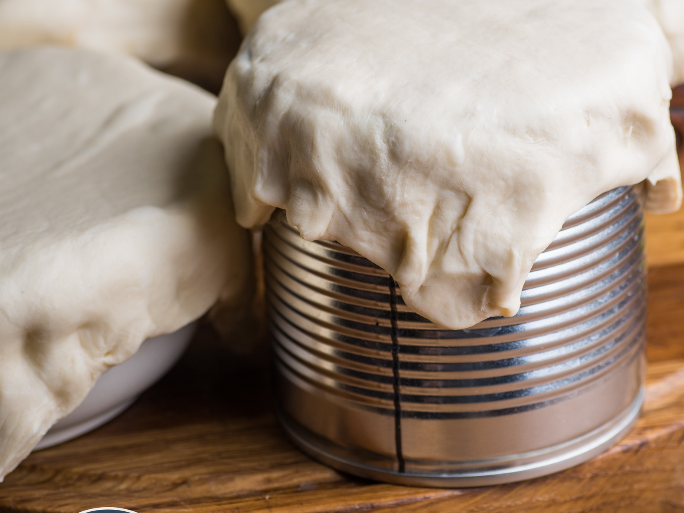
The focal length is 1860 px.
the dough draped over can at pixel (447, 121) depth (from camera) (inches):
13.3
the ribbed metal can at pixel (461, 377) z-depth (inches):
14.1
point (556, 505) camera depth (inches):
14.8
depth of point (40, 344) (inches):
14.1
point-to-point distance point (556, 505)–the ribbed metal can at pixel (461, 377) (inches):
1.5
point (150, 492) distance from viewpoint (inches):
14.8
estimated depth of point (152, 177) (inches):
15.1
